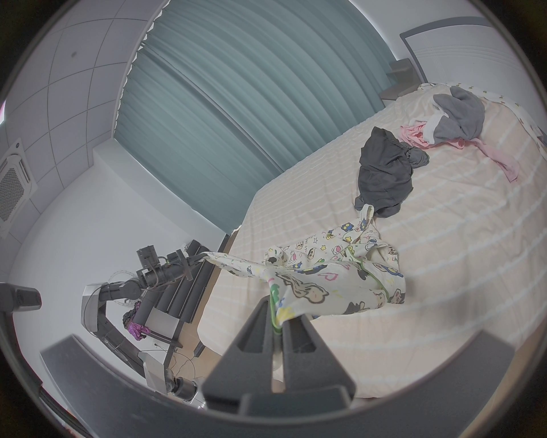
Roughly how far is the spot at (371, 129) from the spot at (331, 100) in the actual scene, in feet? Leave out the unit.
2.1
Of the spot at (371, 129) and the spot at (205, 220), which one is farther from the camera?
spot at (205, 220)
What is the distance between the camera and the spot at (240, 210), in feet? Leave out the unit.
7.7
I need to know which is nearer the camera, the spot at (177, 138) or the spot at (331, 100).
spot at (331, 100)
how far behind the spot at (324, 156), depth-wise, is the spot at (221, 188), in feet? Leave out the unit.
3.5
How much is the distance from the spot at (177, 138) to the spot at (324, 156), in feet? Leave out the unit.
6.0
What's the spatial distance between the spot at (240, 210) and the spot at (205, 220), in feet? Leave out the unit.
2.6
